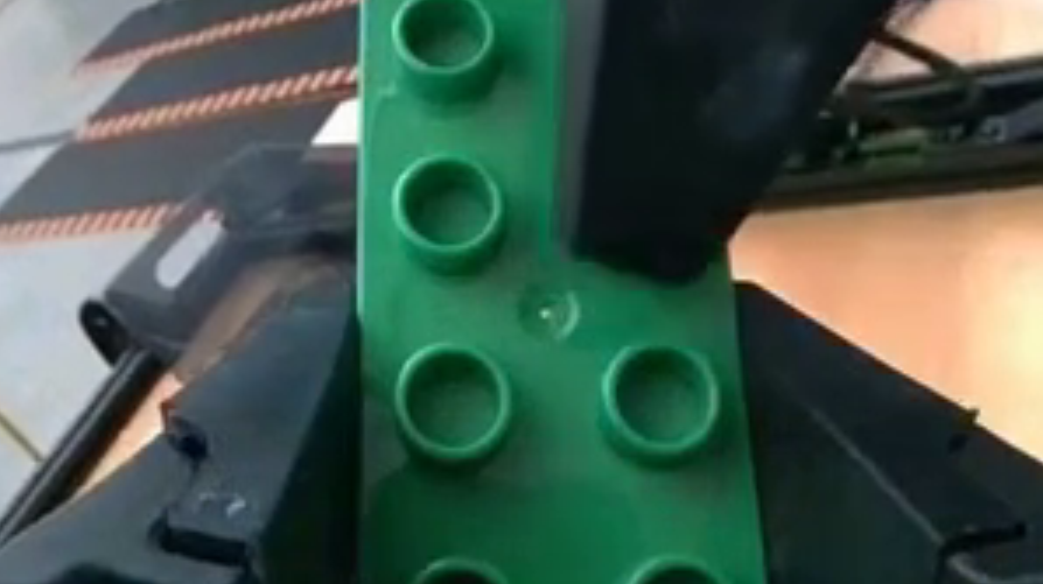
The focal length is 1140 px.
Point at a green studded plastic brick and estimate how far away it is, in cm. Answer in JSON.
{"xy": [540, 396], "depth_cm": 8.7}
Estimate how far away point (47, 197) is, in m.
3.421
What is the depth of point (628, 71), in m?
0.084
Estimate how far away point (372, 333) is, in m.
0.092
